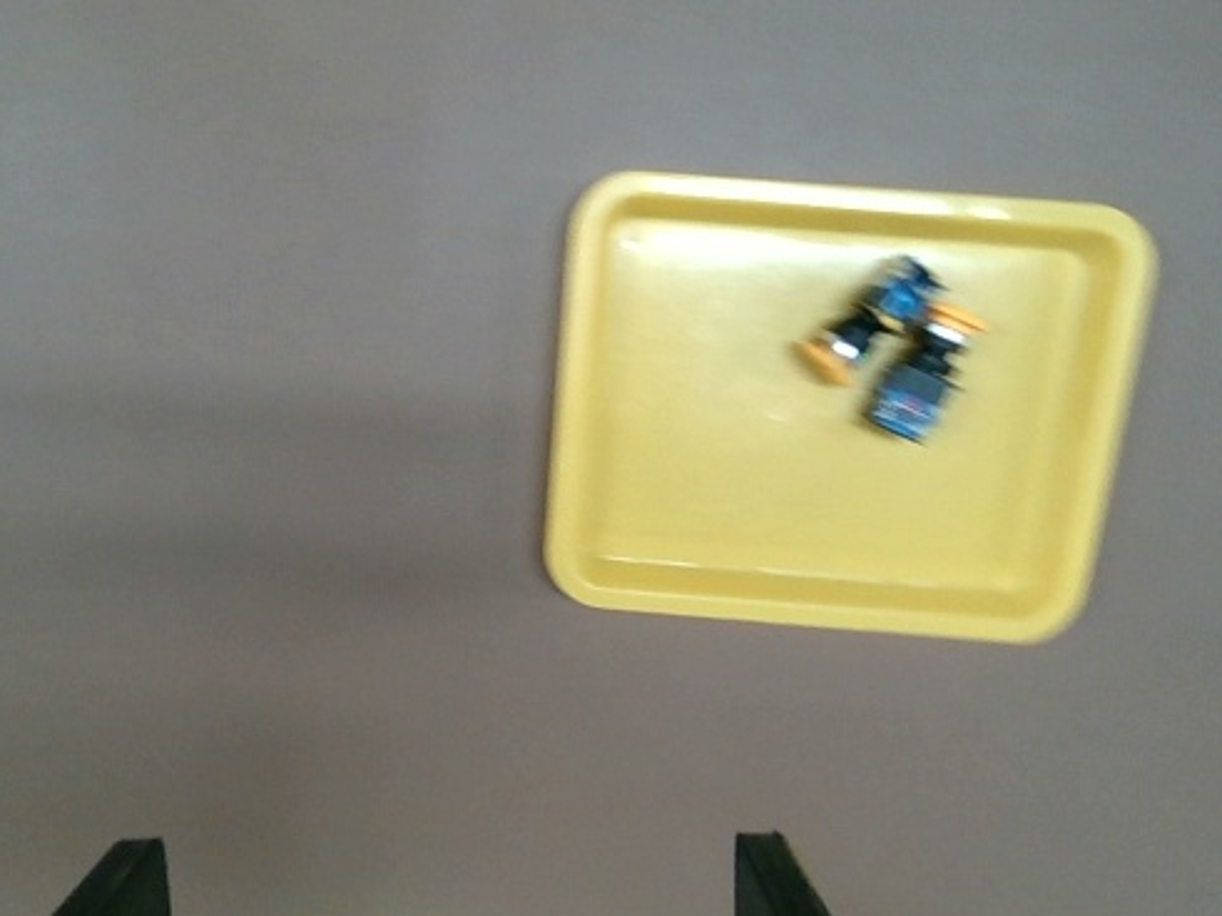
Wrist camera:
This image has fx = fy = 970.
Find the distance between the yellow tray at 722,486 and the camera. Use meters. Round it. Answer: 0.62 m.
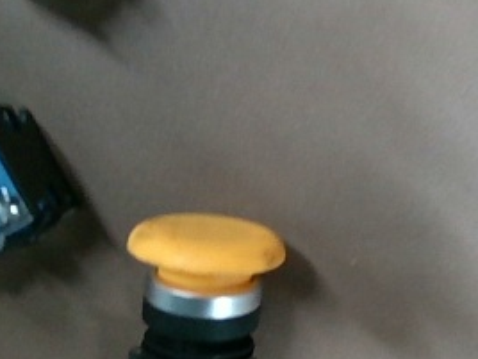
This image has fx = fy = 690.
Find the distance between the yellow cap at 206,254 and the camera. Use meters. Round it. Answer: 0.16 m.
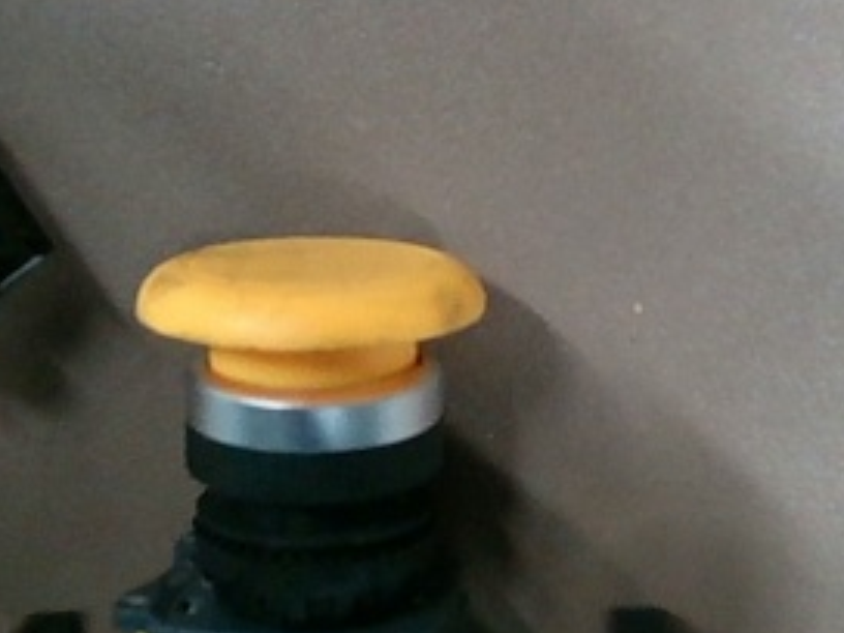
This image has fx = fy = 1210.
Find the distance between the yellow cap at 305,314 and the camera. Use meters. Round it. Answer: 0.12 m.
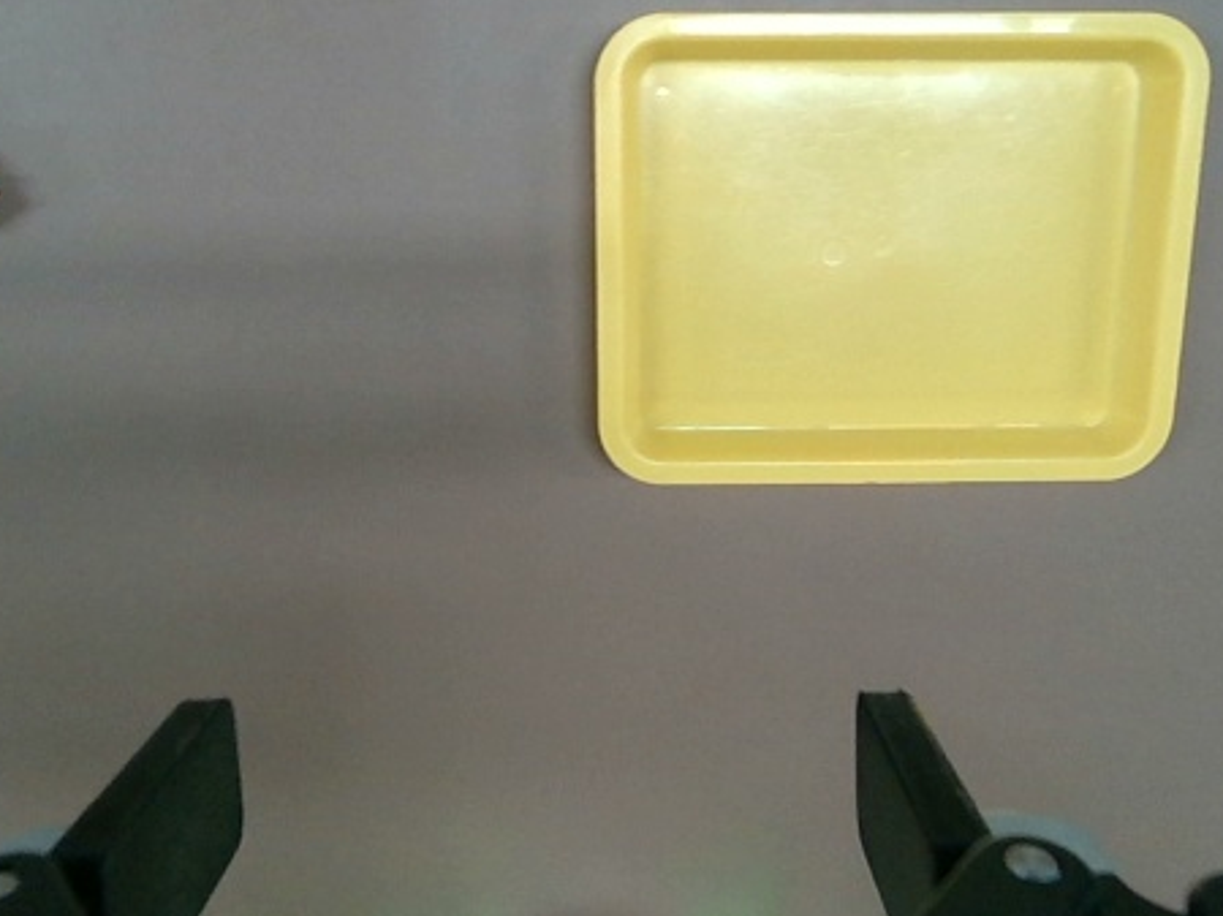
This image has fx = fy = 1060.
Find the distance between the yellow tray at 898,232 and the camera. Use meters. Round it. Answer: 0.61 m.
